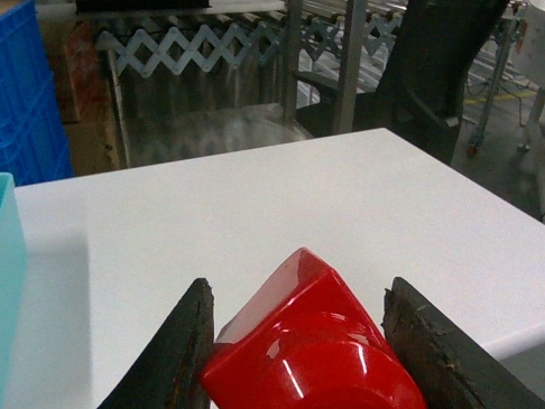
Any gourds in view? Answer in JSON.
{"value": false}
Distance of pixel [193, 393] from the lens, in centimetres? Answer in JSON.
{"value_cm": 8.3}
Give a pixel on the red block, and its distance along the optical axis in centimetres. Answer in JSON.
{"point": [312, 371], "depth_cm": 6.9}
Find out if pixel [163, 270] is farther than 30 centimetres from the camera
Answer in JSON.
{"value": true}
